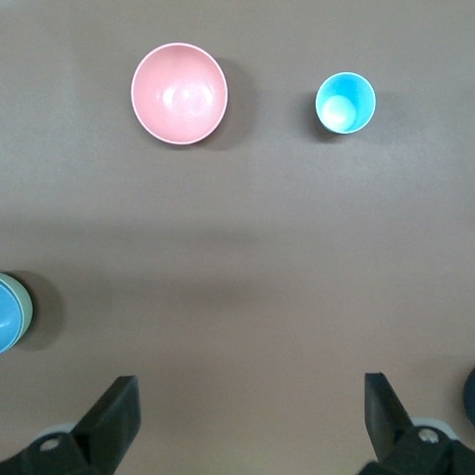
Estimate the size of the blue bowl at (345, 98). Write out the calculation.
True size ≈ 8.4 cm
Edges: (345, 72), (345, 133)
Size in pixels = 133 - 72 = 61 px
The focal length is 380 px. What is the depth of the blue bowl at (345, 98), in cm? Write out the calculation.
Depth = focal length × true size / size in pixels = 380 × 8.4 / 61 = 52.3 cm
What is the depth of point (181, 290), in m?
0.623
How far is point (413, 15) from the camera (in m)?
0.545
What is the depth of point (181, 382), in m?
0.648
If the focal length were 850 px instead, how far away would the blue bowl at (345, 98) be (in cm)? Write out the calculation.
Depth = focal length × true size / size in pixels = 850 × 8.4 / 61 = 117.0 cm
